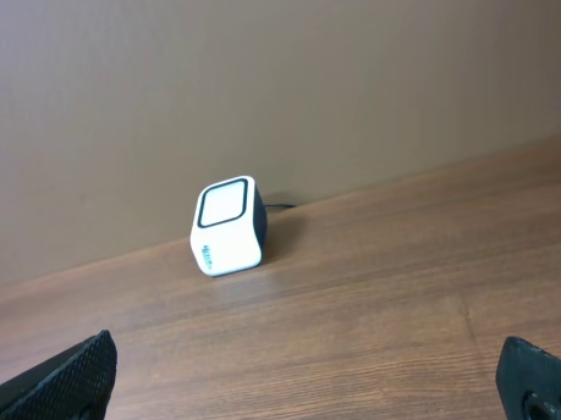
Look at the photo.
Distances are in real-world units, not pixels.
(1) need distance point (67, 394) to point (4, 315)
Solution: The distance of point (67, 394) from point (4, 315) is about 737mm.
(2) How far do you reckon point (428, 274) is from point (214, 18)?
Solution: Between point (428, 274) and point (214, 18), the distance is 424mm.
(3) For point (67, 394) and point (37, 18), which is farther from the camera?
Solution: Between point (67, 394) and point (37, 18), the object deeper in the scene is point (37, 18).
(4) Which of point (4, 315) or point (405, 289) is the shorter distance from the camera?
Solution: For point (4, 315) versus point (405, 289), closer to the camera is point (405, 289).
